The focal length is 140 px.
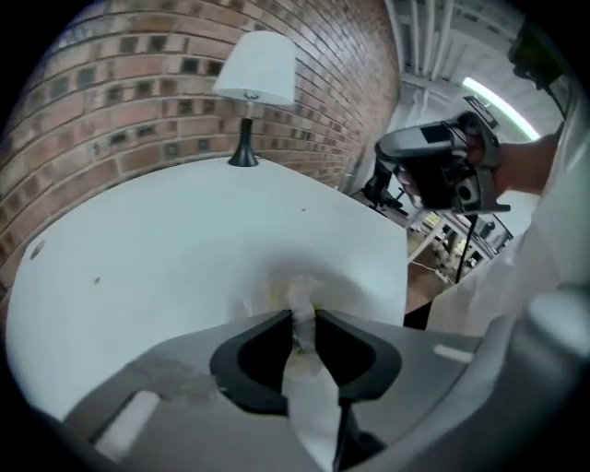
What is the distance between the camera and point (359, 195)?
2.40 m

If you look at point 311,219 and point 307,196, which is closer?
point 311,219

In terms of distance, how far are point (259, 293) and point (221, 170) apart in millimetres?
351

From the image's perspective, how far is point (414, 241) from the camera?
80.56 inches

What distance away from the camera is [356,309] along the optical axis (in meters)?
0.13

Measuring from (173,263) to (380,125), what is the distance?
8.734 ft

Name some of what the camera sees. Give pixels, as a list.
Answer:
- tissue (297, 294)

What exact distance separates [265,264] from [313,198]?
20.4 centimetres

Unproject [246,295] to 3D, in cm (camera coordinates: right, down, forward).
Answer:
(-4.7, 5.0, 11.7)

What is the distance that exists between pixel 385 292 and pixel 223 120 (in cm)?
60.5

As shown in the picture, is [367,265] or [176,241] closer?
[176,241]

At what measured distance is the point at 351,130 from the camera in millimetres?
1029

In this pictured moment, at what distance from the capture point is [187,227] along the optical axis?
15.6 cm

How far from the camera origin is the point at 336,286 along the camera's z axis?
14.5 centimetres

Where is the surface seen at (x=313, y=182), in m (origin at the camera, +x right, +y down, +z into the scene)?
(0.044, -0.164, 0.381)

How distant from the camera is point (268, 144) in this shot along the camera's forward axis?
54.0cm

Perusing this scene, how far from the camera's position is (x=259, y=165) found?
403 millimetres

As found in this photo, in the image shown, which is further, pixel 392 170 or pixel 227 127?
pixel 227 127
